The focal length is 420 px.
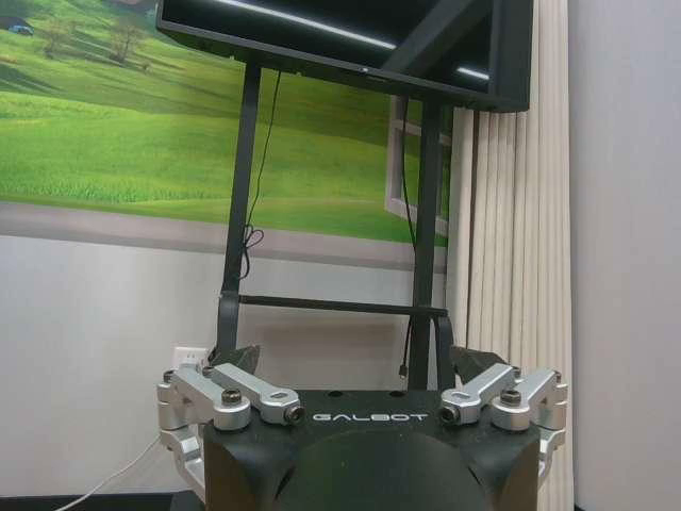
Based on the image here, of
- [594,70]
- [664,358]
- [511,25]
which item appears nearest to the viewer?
[664,358]

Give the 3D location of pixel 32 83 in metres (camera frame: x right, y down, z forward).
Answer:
(-0.771, -0.447, 1.055)

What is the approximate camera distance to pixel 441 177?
50.85 inches

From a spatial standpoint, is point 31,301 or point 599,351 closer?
point 31,301

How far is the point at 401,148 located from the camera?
1.271 meters

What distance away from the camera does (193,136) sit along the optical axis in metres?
1.135

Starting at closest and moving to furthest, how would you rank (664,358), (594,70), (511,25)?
(664,358), (511,25), (594,70)

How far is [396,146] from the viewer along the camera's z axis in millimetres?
1268

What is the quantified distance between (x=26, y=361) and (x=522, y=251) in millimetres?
1327

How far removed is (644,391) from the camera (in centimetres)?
100.5

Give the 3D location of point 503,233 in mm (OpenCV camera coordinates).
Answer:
(477, -71, 1173)

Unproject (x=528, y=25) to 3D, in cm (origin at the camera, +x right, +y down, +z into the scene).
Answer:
(53.1, -64.2, 113.3)

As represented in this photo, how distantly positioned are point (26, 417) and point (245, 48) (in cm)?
102.0

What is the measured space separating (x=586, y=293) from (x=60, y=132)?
1493 mm

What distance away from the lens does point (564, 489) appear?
113.8cm

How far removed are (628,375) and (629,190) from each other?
480 mm

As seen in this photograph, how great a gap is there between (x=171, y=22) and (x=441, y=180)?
32.78 inches

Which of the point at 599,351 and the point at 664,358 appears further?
the point at 599,351

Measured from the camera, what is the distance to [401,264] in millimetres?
1243

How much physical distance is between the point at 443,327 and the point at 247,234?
56.7 cm

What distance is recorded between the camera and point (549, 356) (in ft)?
3.826

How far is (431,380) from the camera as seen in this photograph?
1.133 metres
